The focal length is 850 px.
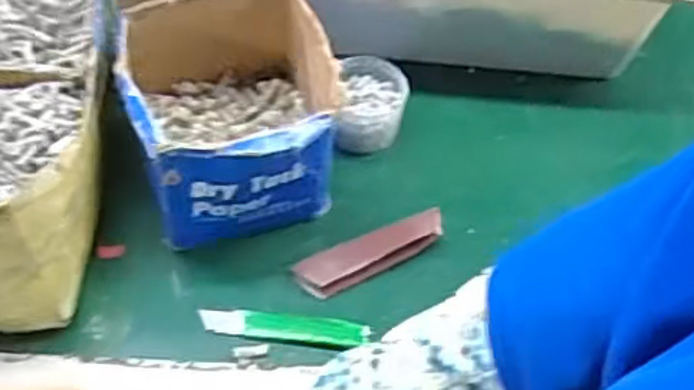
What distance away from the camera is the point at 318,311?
1.970ft

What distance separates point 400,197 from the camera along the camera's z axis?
684 mm

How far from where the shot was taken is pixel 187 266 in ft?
2.023

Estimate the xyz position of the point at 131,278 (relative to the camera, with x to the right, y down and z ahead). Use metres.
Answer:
(-0.154, 0.059, 0.605)

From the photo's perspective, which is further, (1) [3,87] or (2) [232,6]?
(2) [232,6]

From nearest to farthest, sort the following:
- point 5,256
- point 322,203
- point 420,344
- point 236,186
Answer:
point 420,344 → point 5,256 → point 236,186 → point 322,203

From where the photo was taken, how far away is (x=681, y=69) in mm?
759

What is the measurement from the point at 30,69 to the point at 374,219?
0.895 ft

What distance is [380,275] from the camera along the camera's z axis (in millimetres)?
615

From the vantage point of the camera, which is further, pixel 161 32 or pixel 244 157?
pixel 161 32

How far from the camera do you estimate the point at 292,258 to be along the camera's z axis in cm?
63.0

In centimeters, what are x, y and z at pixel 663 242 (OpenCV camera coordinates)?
(11.3, 1.7, 30.3)

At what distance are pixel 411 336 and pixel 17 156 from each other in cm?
27.6

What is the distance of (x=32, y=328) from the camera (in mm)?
569

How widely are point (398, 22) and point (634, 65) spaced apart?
220mm

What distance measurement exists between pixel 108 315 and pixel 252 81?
21.9 centimetres

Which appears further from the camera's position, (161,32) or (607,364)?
(161,32)

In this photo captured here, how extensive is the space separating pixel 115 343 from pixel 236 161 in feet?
0.486

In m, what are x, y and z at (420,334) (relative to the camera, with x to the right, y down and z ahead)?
(0.035, 0.066, 0.404)

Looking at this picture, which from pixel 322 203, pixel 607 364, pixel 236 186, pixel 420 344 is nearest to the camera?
pixel 607 364

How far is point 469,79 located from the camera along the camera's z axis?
2.481 ft

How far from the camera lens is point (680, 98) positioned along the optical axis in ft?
2.422

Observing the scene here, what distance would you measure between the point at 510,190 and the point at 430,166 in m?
0.069
